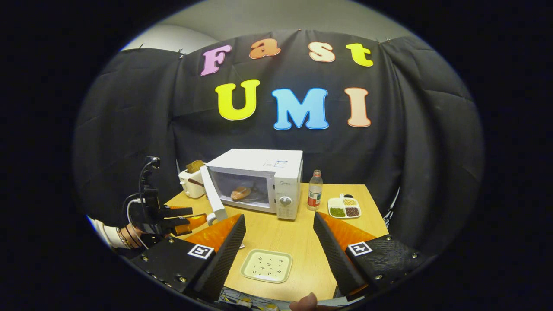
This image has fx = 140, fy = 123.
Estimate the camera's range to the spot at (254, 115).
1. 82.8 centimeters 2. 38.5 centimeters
1

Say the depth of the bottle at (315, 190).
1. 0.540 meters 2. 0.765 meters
1

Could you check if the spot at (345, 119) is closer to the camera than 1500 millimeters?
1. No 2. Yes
2

